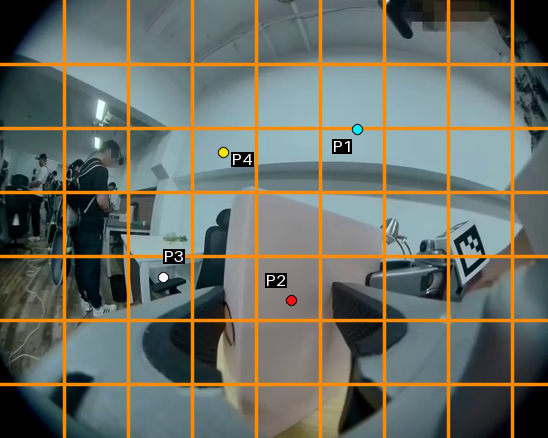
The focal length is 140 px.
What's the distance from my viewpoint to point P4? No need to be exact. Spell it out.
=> One thousand one hundred nine millimetres
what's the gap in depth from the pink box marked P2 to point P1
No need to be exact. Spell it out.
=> Six hundred twenty millimetres
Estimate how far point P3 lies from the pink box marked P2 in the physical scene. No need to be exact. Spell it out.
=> Two thousand sixty-four millimetres
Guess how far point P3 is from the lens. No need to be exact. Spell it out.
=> One thousand three hundred ninety-nine millimetres
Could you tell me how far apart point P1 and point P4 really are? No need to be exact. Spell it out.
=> One thousand fifty-seven millimetres
